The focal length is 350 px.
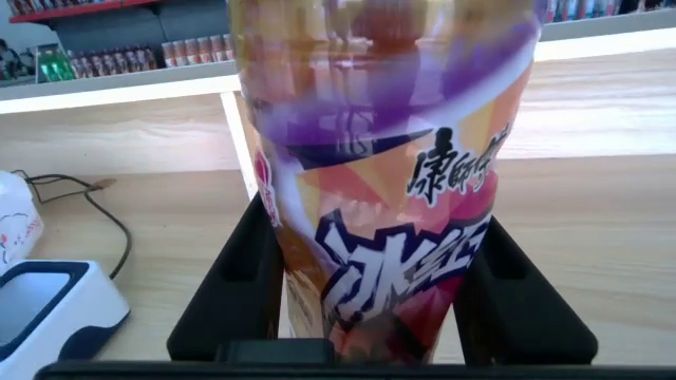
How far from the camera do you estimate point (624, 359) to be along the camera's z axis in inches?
9.03

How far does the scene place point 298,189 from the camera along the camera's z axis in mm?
73

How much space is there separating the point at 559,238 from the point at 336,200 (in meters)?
0.34

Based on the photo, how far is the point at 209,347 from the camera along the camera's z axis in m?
0.07

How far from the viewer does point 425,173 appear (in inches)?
2.62

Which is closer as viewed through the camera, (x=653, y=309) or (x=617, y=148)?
(x=653, y=309)

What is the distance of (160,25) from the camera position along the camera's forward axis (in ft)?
6.31

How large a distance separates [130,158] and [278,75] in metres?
0.65

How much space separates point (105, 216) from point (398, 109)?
55.8 cm

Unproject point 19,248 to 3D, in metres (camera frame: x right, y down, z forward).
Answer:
(-0.369, 0.067, 0.398)

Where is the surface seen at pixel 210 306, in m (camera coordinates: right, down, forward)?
(-0.027, 0.024, 0.073)

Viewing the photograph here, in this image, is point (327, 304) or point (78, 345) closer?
point (327, 304)

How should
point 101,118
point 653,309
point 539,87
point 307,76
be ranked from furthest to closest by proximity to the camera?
1. point 101,118
2. point 539,87
3. point 653,309
4. point 307,76

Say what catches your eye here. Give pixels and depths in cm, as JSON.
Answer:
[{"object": "scanner", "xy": [48, 311], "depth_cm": 25.0}, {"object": "bottle", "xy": [386, 201], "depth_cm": 6.9}]

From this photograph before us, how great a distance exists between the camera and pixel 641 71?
381 millimetres

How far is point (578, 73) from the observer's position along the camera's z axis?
1.293ft

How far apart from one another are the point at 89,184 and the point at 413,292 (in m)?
0.68

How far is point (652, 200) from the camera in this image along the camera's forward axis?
0.36 m
